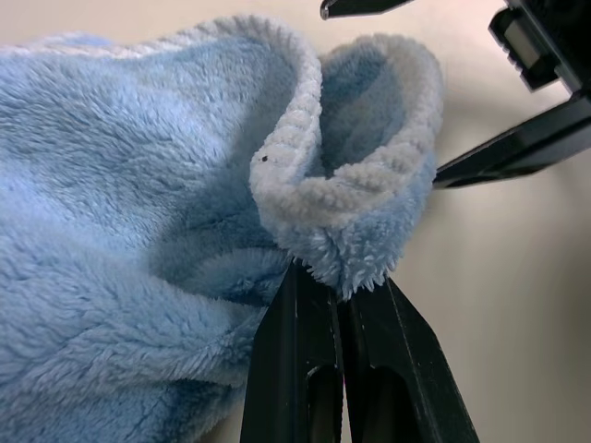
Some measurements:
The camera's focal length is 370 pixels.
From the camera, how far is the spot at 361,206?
The spot at 361,206 sits about 61 millimetres away.
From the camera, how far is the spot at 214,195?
The spot at 214,195 sits about 104 millimetres away.
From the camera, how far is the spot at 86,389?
The spot at 86,389 sits about 66 millimetres away.
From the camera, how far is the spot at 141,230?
The spot at 141,230 sits about 103 millimetres away.
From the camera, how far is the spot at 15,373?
The spot at 15,373 sits about 62 millimetres away.
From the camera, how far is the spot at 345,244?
The spot at 345,244 sits about 63 millimetres away.
